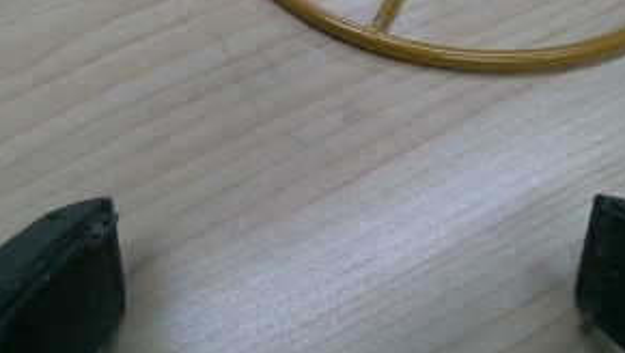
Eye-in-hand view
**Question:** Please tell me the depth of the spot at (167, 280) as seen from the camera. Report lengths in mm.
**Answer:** 115mm.

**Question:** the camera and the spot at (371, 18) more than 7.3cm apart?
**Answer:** Yes.

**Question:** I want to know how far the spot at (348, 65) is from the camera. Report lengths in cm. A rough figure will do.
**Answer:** 14cm.

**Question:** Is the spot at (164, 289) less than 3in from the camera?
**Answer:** No.

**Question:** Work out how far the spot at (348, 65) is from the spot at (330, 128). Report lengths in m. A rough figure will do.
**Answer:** 0.02m.

